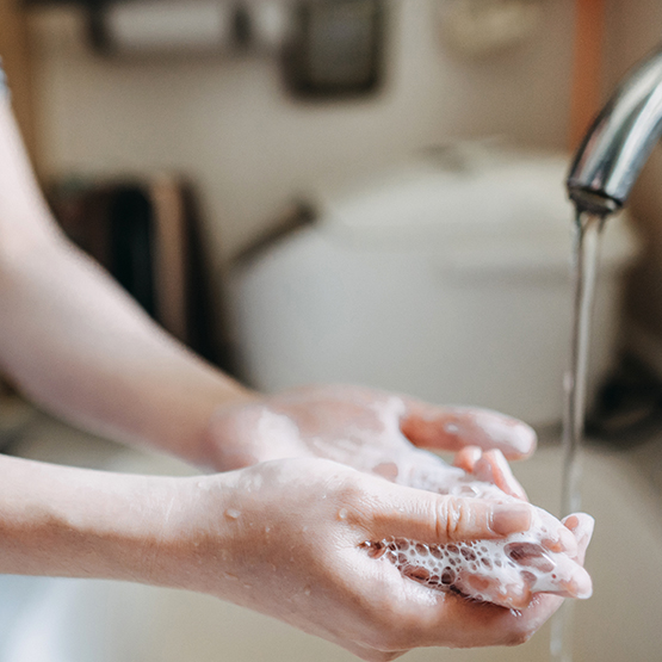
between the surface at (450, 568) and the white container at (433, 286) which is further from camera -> white container at (433, 286)
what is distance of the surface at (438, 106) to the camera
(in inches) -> 46.5
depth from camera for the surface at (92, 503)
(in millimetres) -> 366
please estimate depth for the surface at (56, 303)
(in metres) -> 0.579
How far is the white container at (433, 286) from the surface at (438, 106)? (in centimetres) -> 42.1
